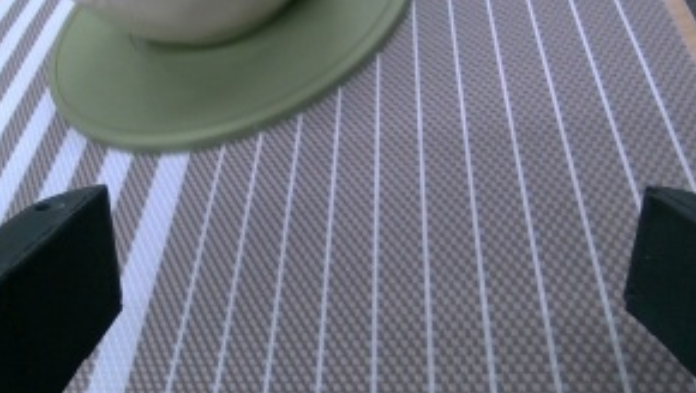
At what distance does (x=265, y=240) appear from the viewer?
14.7cm

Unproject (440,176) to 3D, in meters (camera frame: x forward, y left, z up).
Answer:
(0.146, -0.025, 0.006)

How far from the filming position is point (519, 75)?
6.28 inches

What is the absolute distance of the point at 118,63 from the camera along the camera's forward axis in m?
0.20

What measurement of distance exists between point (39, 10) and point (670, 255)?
29.0cm

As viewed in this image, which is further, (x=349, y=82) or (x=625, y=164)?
(x=349, y=82)

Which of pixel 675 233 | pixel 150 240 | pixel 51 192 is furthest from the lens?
pixel 51 192

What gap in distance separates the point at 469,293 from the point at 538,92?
67mm

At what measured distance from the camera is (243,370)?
129 mm

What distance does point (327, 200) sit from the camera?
5.92 inches

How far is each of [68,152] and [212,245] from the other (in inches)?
3.17

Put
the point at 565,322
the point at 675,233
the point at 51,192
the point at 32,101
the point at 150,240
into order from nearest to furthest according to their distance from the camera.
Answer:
the point at 675,233 < the point at 565,322 < the point at 150,240 < the point at 51,192 < the point at 32,101

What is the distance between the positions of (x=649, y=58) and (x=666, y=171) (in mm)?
40

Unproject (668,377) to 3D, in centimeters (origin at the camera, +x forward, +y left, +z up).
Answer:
(10.9, -6.4, -3.6)

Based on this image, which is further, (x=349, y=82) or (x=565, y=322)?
(x=349, y=82)

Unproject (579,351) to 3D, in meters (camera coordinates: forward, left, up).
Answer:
(0.115, -0.049, -0.033)

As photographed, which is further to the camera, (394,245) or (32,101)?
(32,101)

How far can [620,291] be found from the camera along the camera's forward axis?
120 millimetres

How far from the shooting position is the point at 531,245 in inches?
5.11

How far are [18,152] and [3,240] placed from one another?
153 mm

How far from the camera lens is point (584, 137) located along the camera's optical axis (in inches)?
5.63

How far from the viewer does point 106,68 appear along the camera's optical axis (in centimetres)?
20.3

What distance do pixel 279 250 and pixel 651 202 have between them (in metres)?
0.09
